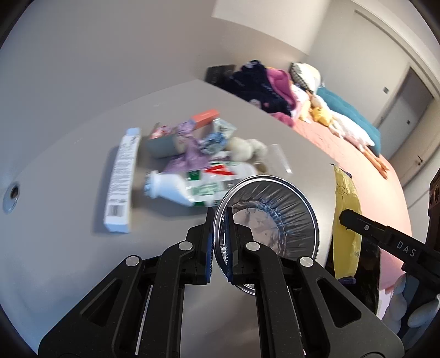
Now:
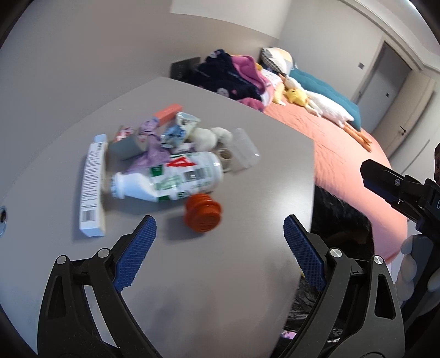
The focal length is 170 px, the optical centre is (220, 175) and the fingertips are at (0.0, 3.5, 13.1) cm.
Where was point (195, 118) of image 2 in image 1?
[233, 127]
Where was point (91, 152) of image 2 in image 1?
[123, 144]
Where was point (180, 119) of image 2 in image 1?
[217, 125]
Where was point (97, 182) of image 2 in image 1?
[128, 177]
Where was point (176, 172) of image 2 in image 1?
[214, 180]
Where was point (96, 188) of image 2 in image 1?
[127, 183]
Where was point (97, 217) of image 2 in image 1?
[126, 213]
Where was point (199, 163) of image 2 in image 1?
[237, 173]
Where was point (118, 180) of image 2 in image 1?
[154, 179]
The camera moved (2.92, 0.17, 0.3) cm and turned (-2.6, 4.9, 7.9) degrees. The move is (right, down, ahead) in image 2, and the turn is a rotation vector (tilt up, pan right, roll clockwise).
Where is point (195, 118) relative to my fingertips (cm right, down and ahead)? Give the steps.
Match in image 1: (233, 127)
Lens distortion: too large to triangulate
Depth by eye ≈ 32.0 cm
Right of the camera ≈ -4.9 cm
Down from the camera ≈ -11.2 cm
From the fingertips = (right, down, depth) − fingertips = (-4.9, -11.2, 32.0) − (0.0, 3.5, 13.1) = (-4.9, -14.7, 18.9) cm
Is that point where the fingertips would close? no
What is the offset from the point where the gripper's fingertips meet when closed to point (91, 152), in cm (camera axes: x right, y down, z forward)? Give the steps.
Match in image 1: (123, 144)
Lens distortion: too large to triangulate
Depth by eye ≈ 19.6 cm
Right of the camera ≈ -19.2 cm
Down from the camera ≈ -3.4 cm
From the fingertips = (right, down, depth) − fingertips = (-19.2, -3.4, 19.6) − (0.0, 3.5, 13.1) = (-19.2, -6.9, 6.5) cm
Is that point where the fingertips would close? no
